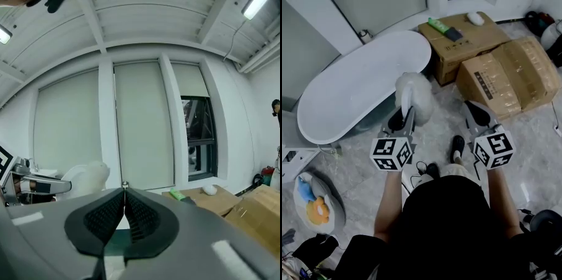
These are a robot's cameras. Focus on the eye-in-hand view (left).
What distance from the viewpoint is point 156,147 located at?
1341 millimetres

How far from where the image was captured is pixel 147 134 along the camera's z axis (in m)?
1.349

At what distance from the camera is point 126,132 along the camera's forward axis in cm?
133.7

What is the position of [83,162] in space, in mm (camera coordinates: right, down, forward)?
(-858, 348, 1253)

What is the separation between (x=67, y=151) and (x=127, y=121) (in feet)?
3.605

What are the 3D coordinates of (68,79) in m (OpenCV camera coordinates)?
(-1.316, -1.200, 1.318)

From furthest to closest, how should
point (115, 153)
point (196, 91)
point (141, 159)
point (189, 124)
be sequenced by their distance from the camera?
point (189, 124)
point (196, 91)
point (141, 159)
point (115, 153)

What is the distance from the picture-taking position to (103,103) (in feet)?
3.985

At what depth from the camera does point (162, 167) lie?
1.322 metres

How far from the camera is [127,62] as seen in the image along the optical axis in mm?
1414

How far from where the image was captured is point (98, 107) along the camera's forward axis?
4.335ft

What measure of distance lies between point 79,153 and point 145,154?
40.22 inches

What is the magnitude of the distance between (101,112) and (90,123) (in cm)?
27.8

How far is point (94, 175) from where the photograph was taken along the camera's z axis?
0.668 feet

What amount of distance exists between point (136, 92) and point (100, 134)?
0.858m

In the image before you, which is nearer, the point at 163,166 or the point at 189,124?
the point at 163,166

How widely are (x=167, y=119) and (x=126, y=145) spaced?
0.726m

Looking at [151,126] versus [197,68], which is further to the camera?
[197,68]

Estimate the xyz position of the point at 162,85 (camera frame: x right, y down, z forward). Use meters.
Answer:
(0.387, -0.895, 1.426)

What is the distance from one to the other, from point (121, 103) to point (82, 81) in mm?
881

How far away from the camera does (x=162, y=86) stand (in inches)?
56.07

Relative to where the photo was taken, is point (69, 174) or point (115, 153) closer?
point (69, 174)

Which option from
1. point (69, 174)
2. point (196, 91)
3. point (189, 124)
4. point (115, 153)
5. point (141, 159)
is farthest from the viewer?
point (189, 124)
